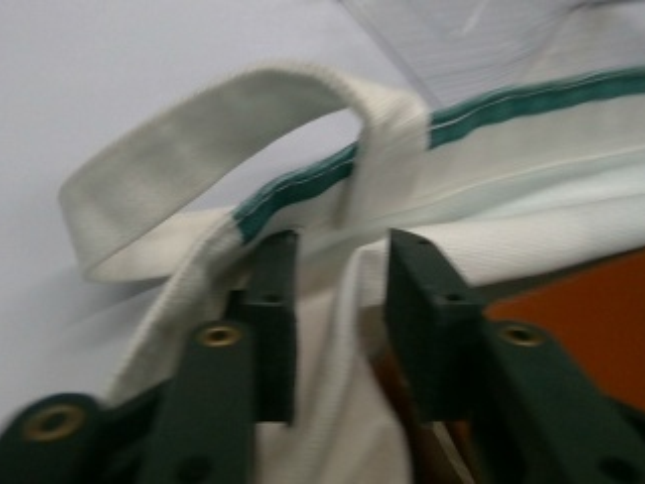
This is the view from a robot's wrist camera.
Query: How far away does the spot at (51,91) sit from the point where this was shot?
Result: 7.1 in
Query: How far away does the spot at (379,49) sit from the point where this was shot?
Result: 9.9 in
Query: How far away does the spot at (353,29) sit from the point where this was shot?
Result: 10.1 in
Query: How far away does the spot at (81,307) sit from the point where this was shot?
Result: 5.4 in
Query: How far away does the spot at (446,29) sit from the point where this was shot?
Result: 11.1 in
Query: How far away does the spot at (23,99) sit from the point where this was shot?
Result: 6.8 in
